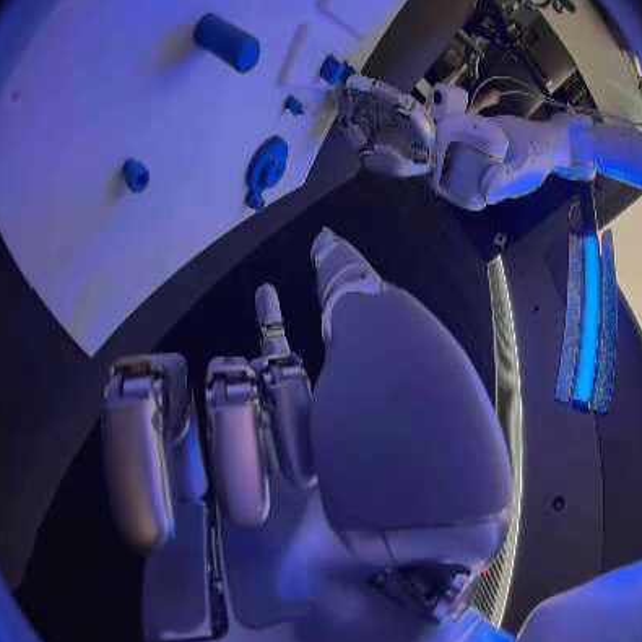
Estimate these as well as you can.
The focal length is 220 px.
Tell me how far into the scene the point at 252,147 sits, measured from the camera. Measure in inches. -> Approx. 7.7 inches
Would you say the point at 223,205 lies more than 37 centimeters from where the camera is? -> No
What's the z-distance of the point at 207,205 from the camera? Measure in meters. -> Approx. 0.197 meters
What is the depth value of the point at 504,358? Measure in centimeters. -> Approx. 137.1 centimeters
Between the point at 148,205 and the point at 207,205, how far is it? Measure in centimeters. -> Approx. 7.5 centimeters
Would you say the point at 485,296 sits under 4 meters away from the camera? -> Yes
